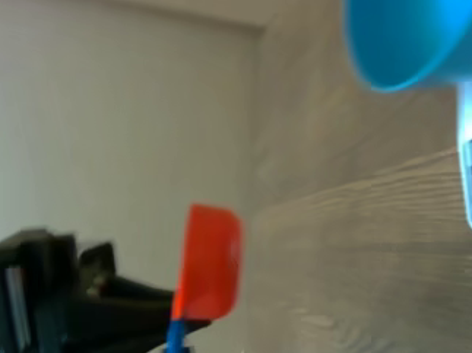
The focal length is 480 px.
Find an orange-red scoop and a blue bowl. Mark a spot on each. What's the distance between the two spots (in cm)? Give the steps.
Orange-red scoop: pixel (208, 289), depth ≈ 23.9 cm
Blue bowl: pixel (409, 32), depth ≈ 30.7 cm
Gap in the image plane ≈ 20.2 cm
Depth gap = 30.7 - 23.9 = 6.8 cm
Straight-line distance = sqrt(gap in the image plane^2 + depth gap^2) = sqrt(20.2^2 + 6.8^2) = 21.3 cm
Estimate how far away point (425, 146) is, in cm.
40.0
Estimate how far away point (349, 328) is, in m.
0.527
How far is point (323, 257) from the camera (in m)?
0.607
